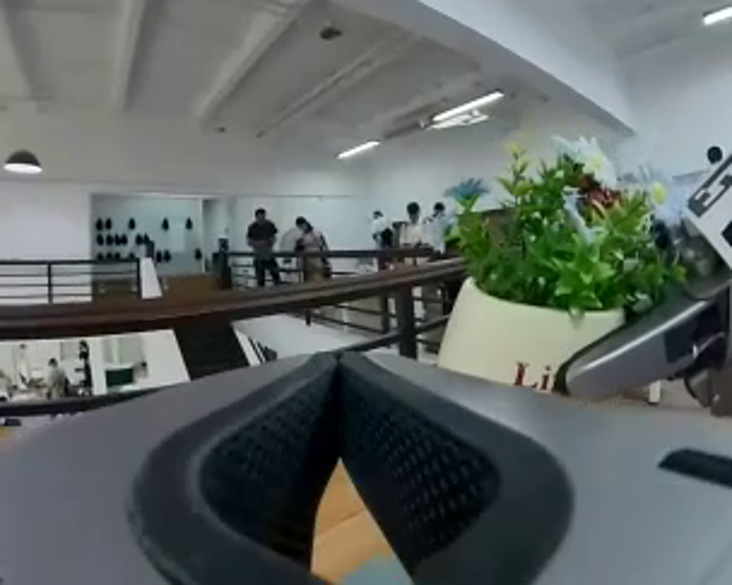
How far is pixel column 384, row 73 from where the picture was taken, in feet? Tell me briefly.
The camera sees pixel column 384, row 73 at a depth of 13.9 ft.
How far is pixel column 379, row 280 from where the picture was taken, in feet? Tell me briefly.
The camera sees pixel column 379, row 280 at a depth of 3.9 ft.
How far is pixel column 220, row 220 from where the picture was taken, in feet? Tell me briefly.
The camera sees pixel column 220, row 220 at a depth of 18.9 ft.
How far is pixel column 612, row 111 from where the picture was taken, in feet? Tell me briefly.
The camera sees pixel column 612, row 111 at a depth of 10.1 ft.
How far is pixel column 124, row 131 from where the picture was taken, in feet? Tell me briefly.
The camera sees pixel column 124, row 131 at a depth of 15.0 ft.
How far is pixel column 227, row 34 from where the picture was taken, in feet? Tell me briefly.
The camera sees pixel column 227, row 34 at a depth of 10.8 ft.
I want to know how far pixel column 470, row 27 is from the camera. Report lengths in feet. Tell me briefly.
The camera sees pixel column 470, row 27 at a depth of 4.8 ft.
